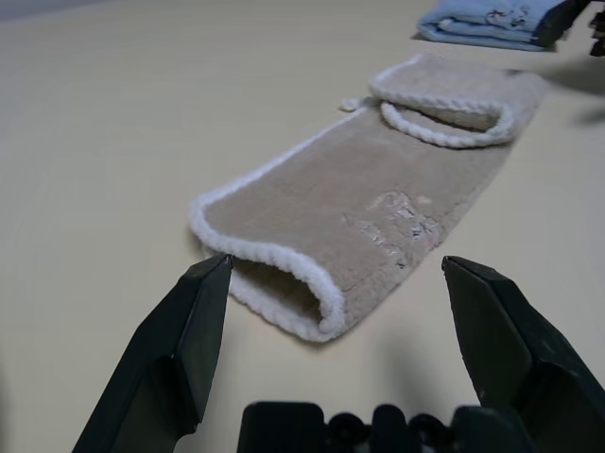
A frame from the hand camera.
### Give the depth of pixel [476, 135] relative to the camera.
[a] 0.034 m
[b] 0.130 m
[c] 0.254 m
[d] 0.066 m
[c] 0.254 m

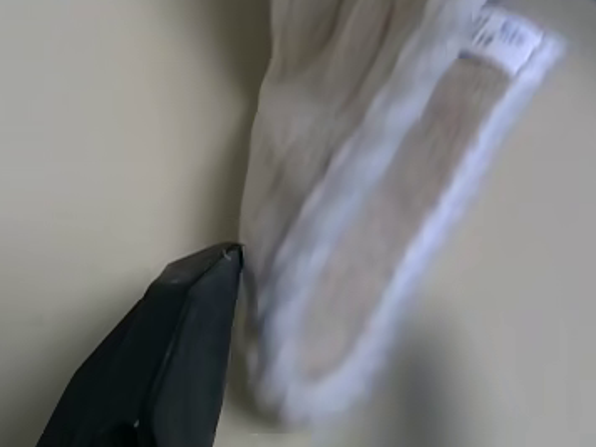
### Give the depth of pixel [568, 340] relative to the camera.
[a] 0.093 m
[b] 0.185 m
[b] 0.185 m

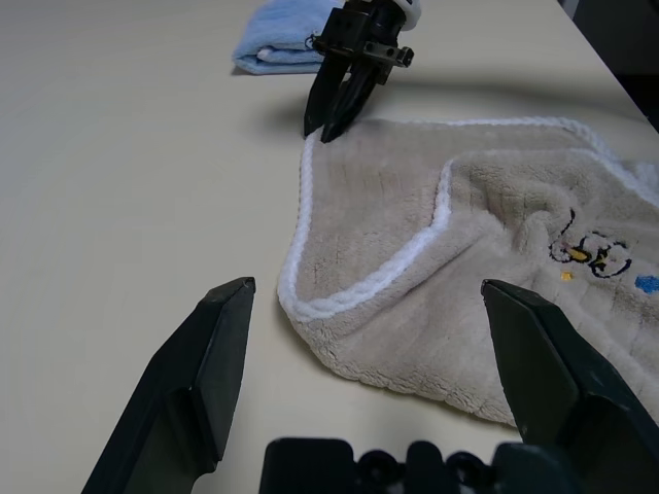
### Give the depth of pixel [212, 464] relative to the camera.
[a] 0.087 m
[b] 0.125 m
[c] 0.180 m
[a] 0.087 m

